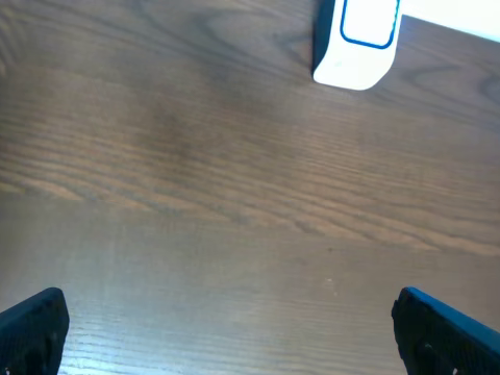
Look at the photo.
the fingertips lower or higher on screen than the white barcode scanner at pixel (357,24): lower
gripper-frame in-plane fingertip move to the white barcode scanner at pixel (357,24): right by 15.4 cm and up by 7.1 cm
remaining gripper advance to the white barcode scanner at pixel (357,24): 37.5 cm
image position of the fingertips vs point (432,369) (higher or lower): higher
